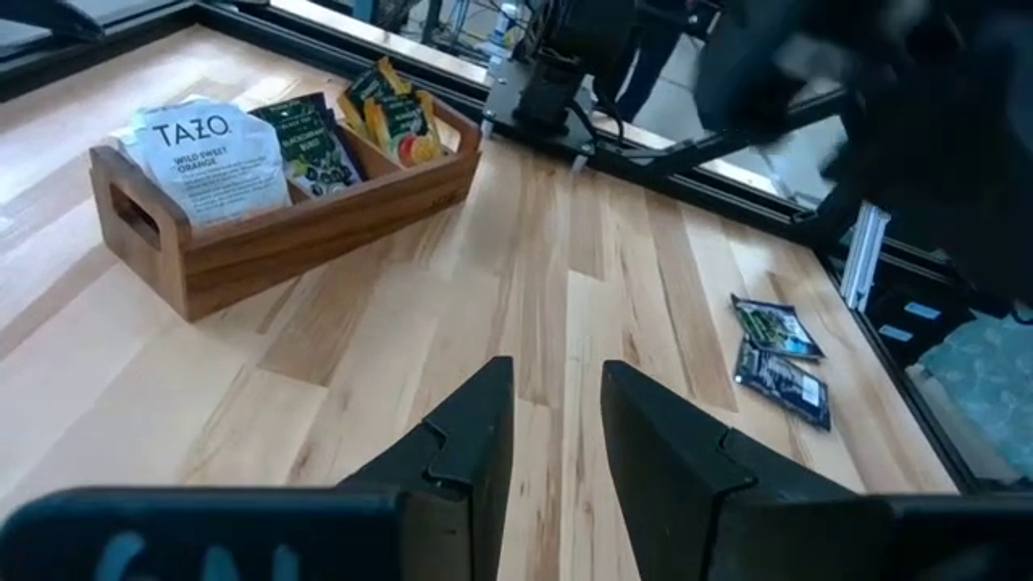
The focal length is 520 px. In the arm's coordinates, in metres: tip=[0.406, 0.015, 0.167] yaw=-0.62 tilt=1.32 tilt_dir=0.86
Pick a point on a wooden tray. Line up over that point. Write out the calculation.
Wooden tray: pixel (205, 267)
Going straight down, the gripper lands: below the image
Gap right in the image ≈ -0.142 m
Gap up in the image ≈ 0.144 m
Image right, in the arm's axes = (cos(yaw), sin(yaw)) = (cos(-0.62), sin(-0.62)) = (0.814, -0.581)
Image up, in the arm's axes = (-sin(yaw), cos(yaw)) = (0.581, 0.814)
Move = gap right * image right + gap up * image up = -0.142 * (0.814, -0.581) + 0.144 * (0.581, 0.814) = (-0.032, 0.200) m
Target = tip + move = (0.406, 0.015) + (-0.032, 0.200) = (0.374, 0.215) m
Distance to move = sqrt((-0.032)^2 + 0.200^2) = 0.203 m
Lined up before moving (within 0.02 m)? 0.203 >= 0.02, so no
